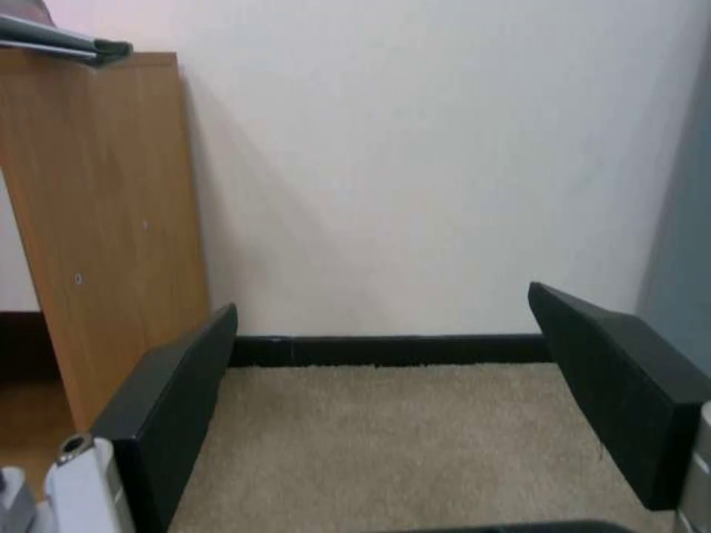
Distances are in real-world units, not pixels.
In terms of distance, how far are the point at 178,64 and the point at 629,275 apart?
0.86 meters

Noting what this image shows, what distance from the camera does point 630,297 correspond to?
70.4 centimetres

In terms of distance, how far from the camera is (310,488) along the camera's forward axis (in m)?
0.55

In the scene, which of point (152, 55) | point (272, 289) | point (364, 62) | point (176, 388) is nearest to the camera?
point (176, 388)

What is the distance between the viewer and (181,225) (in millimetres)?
569

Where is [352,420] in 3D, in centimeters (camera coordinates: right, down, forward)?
(-0.5, 20.7, 64.4)

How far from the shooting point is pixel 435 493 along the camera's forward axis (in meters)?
0.55

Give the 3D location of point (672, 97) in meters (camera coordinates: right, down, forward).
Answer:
(0.522, -0.209, 0.584)

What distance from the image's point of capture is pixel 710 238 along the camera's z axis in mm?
555

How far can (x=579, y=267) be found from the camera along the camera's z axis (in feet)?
2.24

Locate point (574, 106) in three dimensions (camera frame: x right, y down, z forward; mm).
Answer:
(361, -199, 588)

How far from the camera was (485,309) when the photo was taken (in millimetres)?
709

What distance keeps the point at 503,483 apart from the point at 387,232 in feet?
1.19

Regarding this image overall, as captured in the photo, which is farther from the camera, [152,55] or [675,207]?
[675,207]

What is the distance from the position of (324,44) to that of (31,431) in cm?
61.1

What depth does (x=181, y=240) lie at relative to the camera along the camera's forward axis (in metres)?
0.57

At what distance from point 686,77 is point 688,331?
31.3cm

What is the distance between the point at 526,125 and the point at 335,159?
1.064 ft

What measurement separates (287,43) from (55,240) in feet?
1.23

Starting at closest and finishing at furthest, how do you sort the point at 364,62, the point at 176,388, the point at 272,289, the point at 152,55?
the point at 176,388 → the point at 152,55 → the point at 364,62 → the point at 272,289

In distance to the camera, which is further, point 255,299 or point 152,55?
point 255,299

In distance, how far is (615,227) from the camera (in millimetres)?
657

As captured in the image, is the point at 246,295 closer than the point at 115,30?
No
